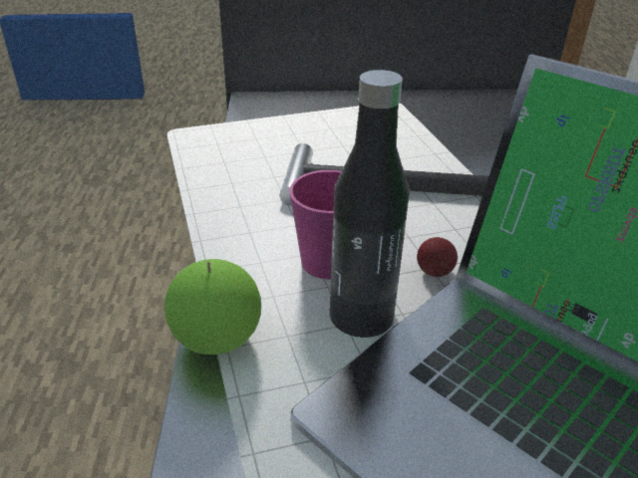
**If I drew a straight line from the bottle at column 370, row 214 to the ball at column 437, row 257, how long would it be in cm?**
14.9 cm

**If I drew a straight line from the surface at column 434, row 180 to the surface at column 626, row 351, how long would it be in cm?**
29.6 cm

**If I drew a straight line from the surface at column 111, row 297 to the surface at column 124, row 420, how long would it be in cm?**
43.4 cm

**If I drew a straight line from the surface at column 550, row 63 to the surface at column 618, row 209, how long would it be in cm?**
12.8 cm

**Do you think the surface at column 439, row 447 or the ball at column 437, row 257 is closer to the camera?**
the surface at column 439, row 447

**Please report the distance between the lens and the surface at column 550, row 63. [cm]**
50.5 cm

